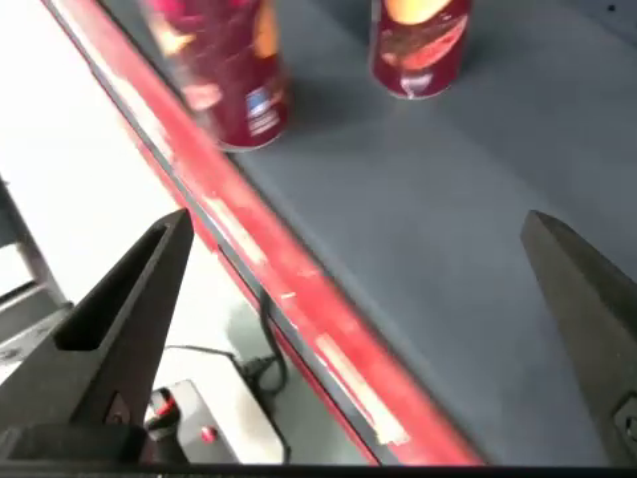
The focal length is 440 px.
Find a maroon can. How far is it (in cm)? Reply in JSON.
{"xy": [420, 25], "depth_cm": 25.4}
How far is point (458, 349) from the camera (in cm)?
23.4
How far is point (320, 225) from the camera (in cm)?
27.0
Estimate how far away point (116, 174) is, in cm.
141.0
